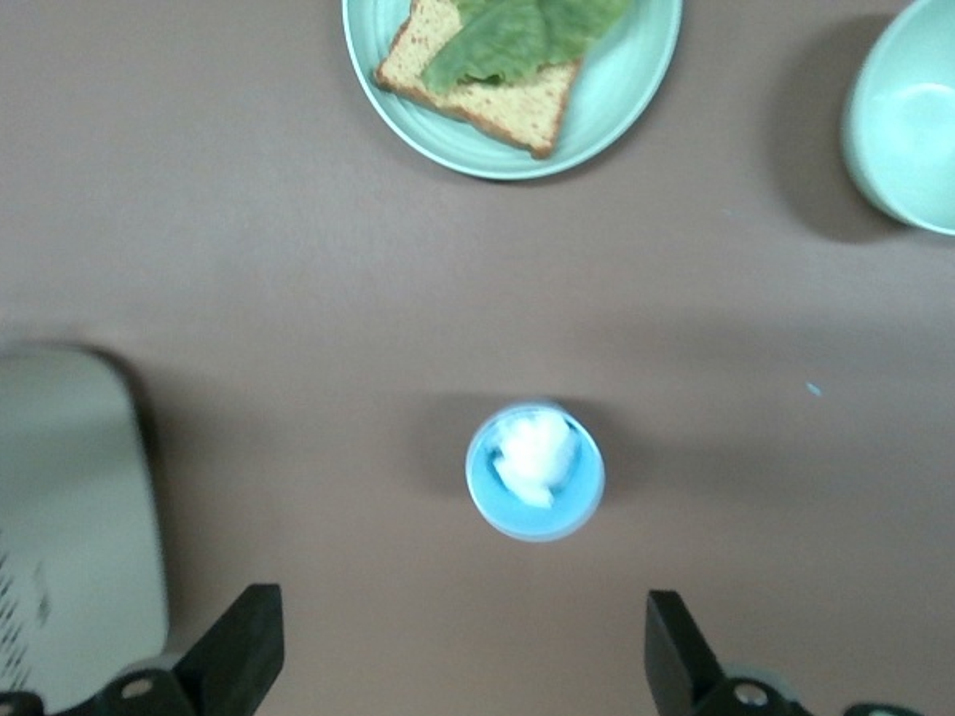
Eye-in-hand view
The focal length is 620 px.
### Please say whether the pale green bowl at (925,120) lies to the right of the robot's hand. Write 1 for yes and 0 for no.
1

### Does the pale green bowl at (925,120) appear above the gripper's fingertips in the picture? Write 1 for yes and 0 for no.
1

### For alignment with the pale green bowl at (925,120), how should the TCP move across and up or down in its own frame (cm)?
26.6 right, 20.7 up

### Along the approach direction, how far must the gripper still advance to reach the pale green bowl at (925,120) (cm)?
22.8

